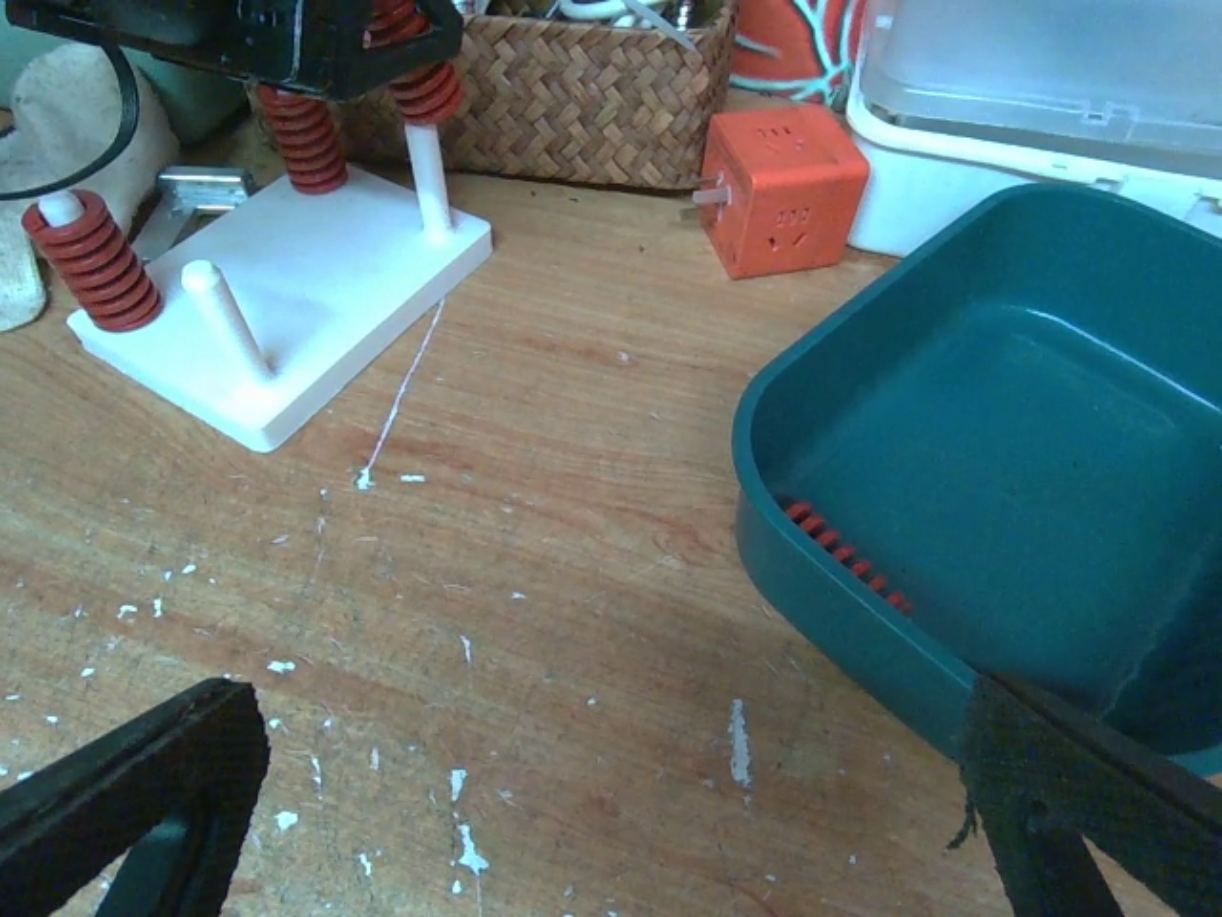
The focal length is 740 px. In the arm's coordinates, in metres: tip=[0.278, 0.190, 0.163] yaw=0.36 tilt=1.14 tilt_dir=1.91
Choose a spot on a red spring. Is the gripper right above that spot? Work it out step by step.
Red spring: pixel (90, 253)
Going straight down, the gripper lands at: (594, 892)
Offset right in the image: about -0.203 m
Offset up in the image: about 0.207 m
Image right, in the arm's axes = (cos(yaw), sin(yaw)) = (cos(0.36), sin(0.36)) = (0.936, 0.352)
Image up, in the arm's axes = (-sin(yaw), cos(yaw)) = (-0.352, 0.936)
Move = offset right * image right + offset up * image up = -0.203 * (0.936, 0.352) + 0.207 * (-0.352, 0.936) = (-0.263, 0.122) m
Target = tip + move = (0.278, 0.190) + (-0.263, 0.122) = (0.015, 0.312) m
Distance to move = sqrt((-0.263)^2 + 0.122^2) = 0.290 m
Lined up (within 0.02 m)? 0.290 >= 0.02, so no
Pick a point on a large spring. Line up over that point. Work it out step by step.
Large spring: pixel (426, 96)
Going straight down, the gripper lands at: (594, 892)
Offset right in the image: about -0.076 m
Offset up in the image: about 0.272 m
Image right, in the arm's axes = (cos(yaw), sin(yaw)) = (cos(0.36), sin(0.36)) = (0.936, 0.352)
Image up, in the arm's axes = (-sin(yaw), cos(yaw)) = (-0.352, 0.936)
Move = offset right * image right + offset up * image up = -0.076 * (0.936, 0.352) + 0.272 * (-0.352, 0.936) = (-0.167, 0.228) m
Target = tip + move = (0.278, 0.190) + (-0.167, 0.228) = (0.111, 0.418) m
Distance to move = sqrt((-0.167)^2 + 0.228^2) = 0.283 m
Already lined up (within 0.02 m)? 0.283 >= 0.02, so no
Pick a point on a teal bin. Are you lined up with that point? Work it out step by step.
Teal bin: pixel (999, 425)
Going straight down, the gripper lands at: (594, 892)
Offset right in the image: about 0.172 m
Offset up in the image: about 0.177 m
Image right, in the arm's axes = (cos(yaw), sin(yaw)) = (cos(0.36), sin(0.36)) = (0.936, 0.352)
Image up, in the arm's axes = (-sin(yaw), cos(yaw)) = (-0.352, 0.936)
Move = offset right * image right + offset up * image up = 0.172 * (0.936, 0.352) + 0.177 * (-0.352, 0.936) = (0.099, 0.226) m
Target = tip + move = (0.278, 0.190) + (0.099, 0.226) = (0.377, 0.416) m
Distance to move = sqrt(0.099^2 + 0.226^2) = 0.247 m
Lined up (within 0.02 m)? 0.247 >= 0.02, so no
